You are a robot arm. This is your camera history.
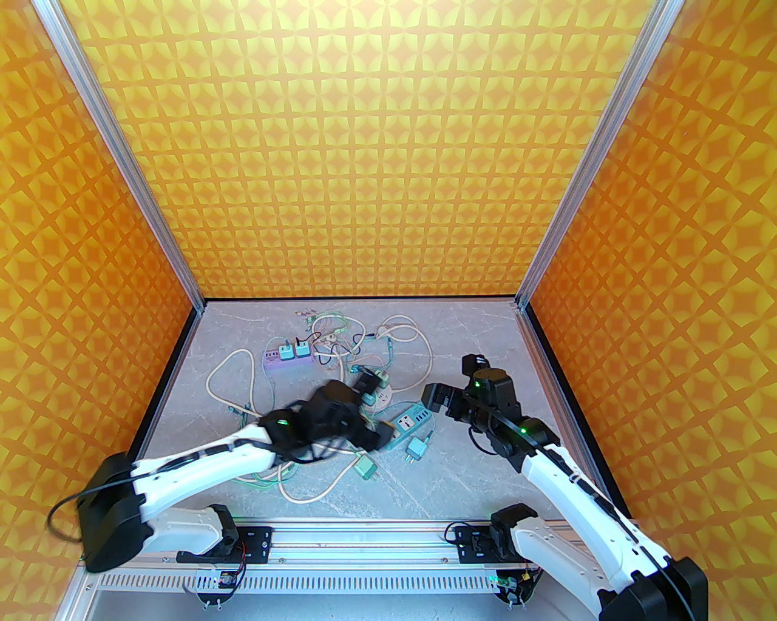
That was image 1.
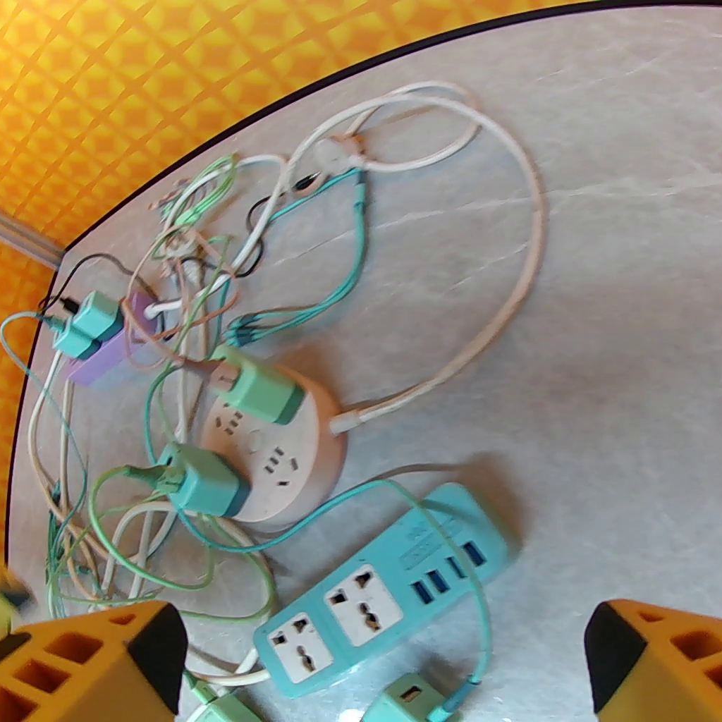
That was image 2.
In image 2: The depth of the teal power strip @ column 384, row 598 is 21.5 cm.
